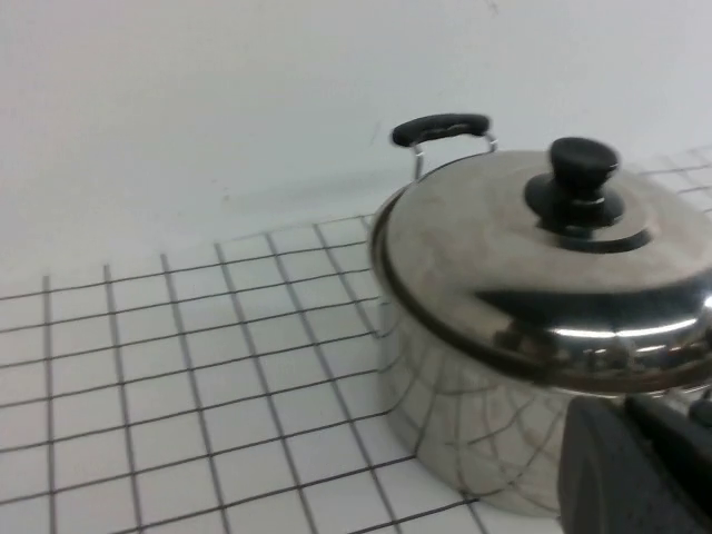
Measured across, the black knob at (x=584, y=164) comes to 1.3 inches.
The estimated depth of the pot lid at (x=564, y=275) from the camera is 13.5 inches.
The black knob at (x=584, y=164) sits 14.1 inches from the camera.
